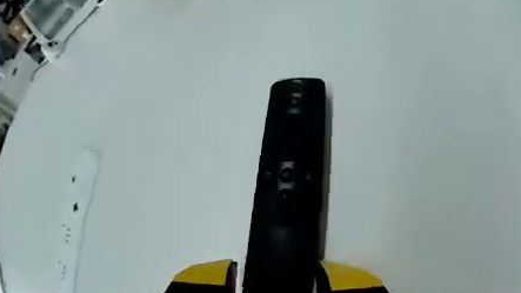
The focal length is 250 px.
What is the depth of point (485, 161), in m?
0.13
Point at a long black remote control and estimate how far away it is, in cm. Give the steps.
Location: (287, 206)
Edge pixels: (254, 198), (321, 207)
Size in pixels = √((321 - 254)² + (207 - 198)²) = 68 px
Real size ≈ 3.8 cm
Depth = focal length · real size / size in pixels = 250 · 3.8 / 68 = 14.0 cm
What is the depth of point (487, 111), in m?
0.14
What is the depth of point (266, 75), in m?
0.20
